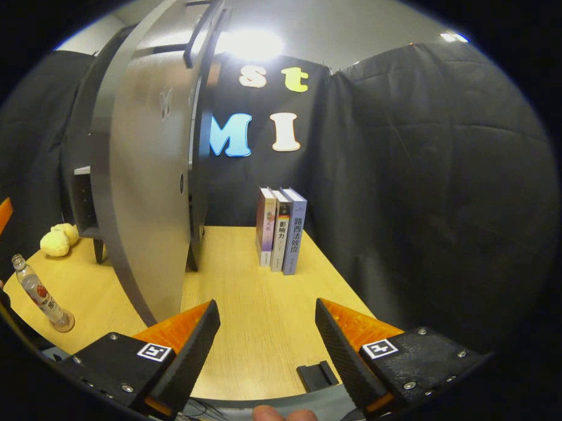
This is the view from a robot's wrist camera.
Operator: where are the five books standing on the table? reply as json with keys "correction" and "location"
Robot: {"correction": "there are three books, not five", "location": "towards the back of the table, below the letters on the wall"}
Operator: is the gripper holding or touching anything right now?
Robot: nothing, as far as i can see
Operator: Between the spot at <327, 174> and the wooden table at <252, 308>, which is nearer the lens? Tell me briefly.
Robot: The wooden table at <252, 308>, it seems.
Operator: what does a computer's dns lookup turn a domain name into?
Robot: an ip address
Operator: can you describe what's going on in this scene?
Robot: a wrist camera looks out over a light wooden table surrounded by black sheeting, with some books standing towards the back and big letters on the wall. a tall grey panel with a dark handle stands on the left, with a clear bottle and some pale yellowish lumps beyond it. the black and orange gripper fingers show at the bottom.
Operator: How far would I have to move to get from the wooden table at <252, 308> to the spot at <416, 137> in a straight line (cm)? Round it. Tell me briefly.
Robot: About 86 cm.
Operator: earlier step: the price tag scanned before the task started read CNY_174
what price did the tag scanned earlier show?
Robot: the tag showed CNY_174.
